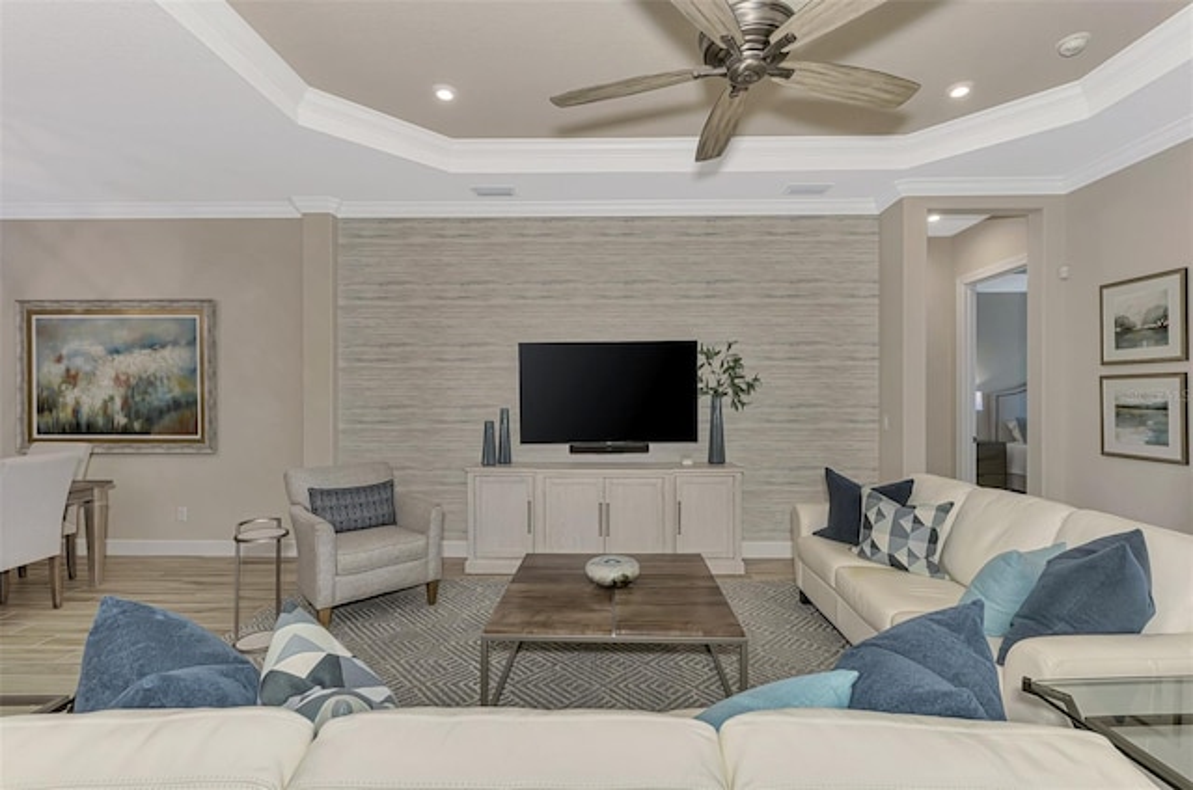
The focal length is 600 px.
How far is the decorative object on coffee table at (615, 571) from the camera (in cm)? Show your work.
Edge pixels: (584, 571), (640, 571)
Physical span ≈ 25.7 cm
Span in the image = 640 - 584 = 56 px
Distance from the camera = focal length · physical span / span in the image = 600 · 25.7 / 56 = 275.4 cm
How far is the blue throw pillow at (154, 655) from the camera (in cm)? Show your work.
Edge pixels: (77, 679), (259, 672)
Physical span ≈ 33.6 cm
Span in the image = √((259 - 77)² + (679 - 672)²) = 182 px
Distance from the camera = focal length · physical span / span in the image = 600 · 33.6 / 182 = 110.8 cm
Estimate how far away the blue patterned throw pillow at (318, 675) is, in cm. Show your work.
Edge pixels: (281, 614), (388, 708)
Physical span ≈ 27.5 cm
Span in the image = √((388 - 281)² + (708 - 614)²) = 142 px
Distance from the camera = focal length · physical span / span in the image = 600 · 27.5 / 142 = 116.2 cm
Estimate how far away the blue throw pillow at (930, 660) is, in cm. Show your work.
Edge pixels: (834, 664), (996, 664)
Physical span ≈ 29.0 cm
Span in the image = 996 - 834 = 162 px
Distance from the camera = focal length · physical span / span in the image = 600 · 29.0 / 162 = 107.4 cm
